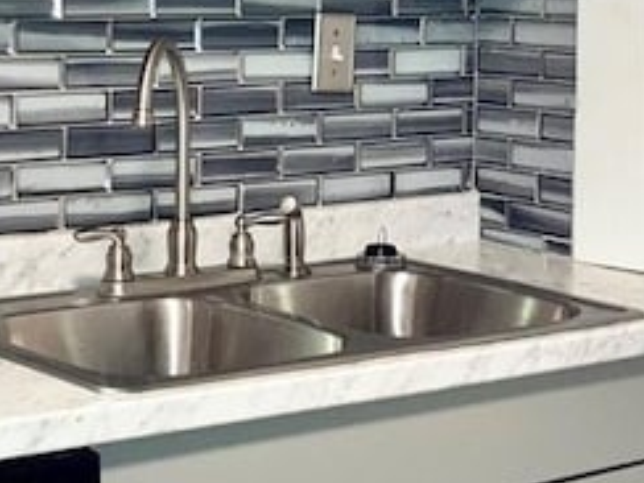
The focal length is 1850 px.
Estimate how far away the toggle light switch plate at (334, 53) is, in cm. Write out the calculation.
Endpoints: (335, 12), (332, 95)
Real size ≈ 12.8 cm
Size in pixels = √((335 - 332)² + (95 - 12)²) = 83 px
Distance from the camera = focal length · real size / size in pixels = 1850 · 12.8 / 83 = 285.3 cm
